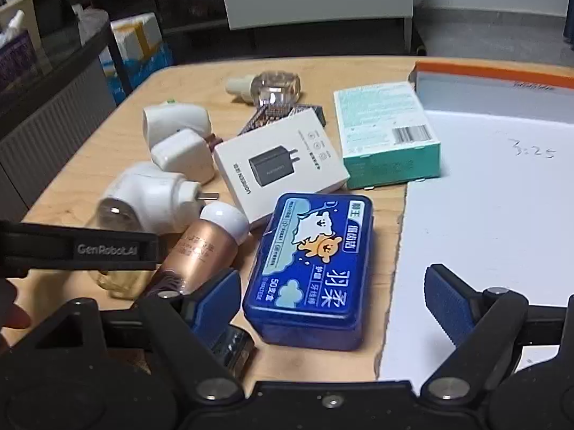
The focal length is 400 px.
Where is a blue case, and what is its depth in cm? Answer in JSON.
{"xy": [304, 293], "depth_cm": 17.6}
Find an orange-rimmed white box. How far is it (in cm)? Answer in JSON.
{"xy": [565, 187], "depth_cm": 26.4}
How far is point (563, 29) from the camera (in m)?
1.514
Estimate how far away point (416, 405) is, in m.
0.053
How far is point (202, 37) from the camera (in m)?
1.607
